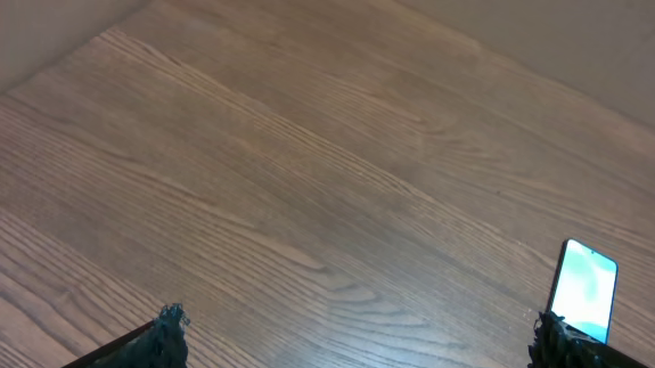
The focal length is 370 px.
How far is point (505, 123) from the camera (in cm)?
60.6
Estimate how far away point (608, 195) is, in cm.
57.2
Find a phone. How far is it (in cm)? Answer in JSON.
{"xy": [584, 283], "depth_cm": 47.8}
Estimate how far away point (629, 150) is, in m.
0.63
